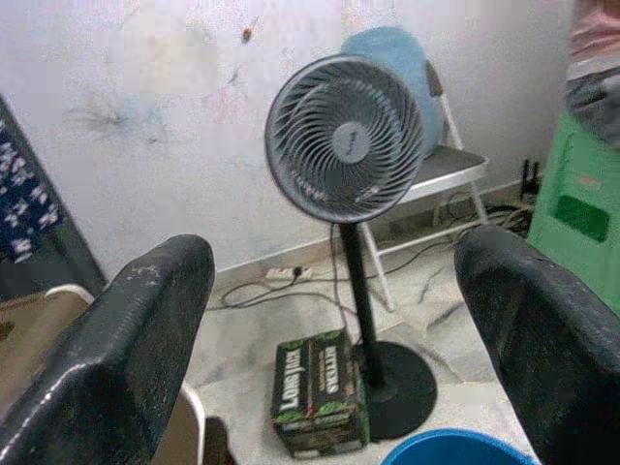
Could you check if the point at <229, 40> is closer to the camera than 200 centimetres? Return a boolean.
True
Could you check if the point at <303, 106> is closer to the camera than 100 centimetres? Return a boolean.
True
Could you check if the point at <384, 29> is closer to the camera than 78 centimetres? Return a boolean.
False
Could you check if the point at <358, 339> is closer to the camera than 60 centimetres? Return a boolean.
False
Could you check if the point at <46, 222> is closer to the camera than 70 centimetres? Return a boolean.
False
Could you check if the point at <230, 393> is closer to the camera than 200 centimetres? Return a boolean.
True
